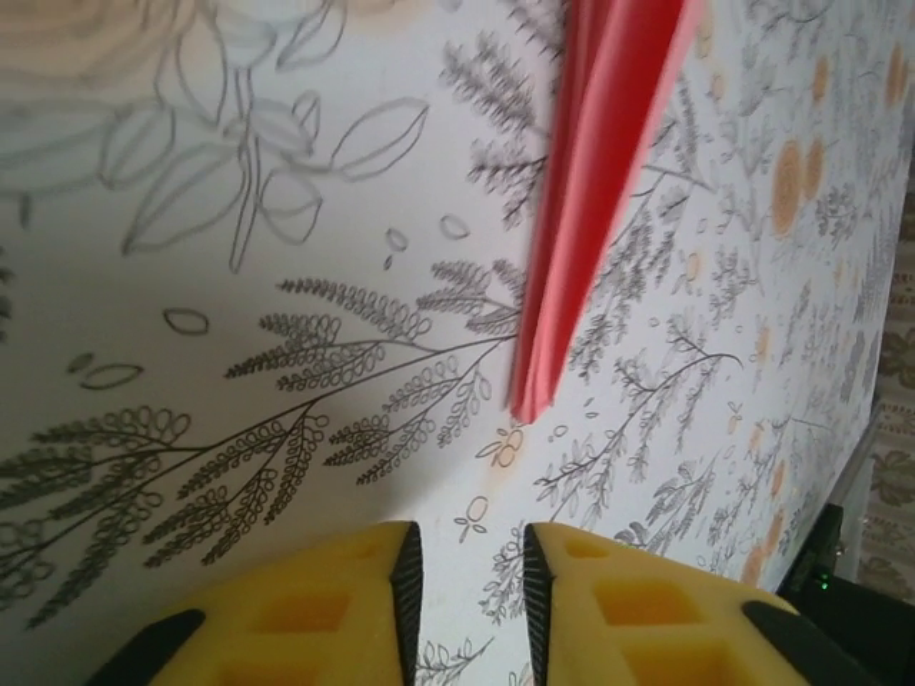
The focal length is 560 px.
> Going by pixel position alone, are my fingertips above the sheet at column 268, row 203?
No.
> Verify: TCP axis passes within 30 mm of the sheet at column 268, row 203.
No.
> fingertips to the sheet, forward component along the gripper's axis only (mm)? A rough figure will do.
It's 5 mm.
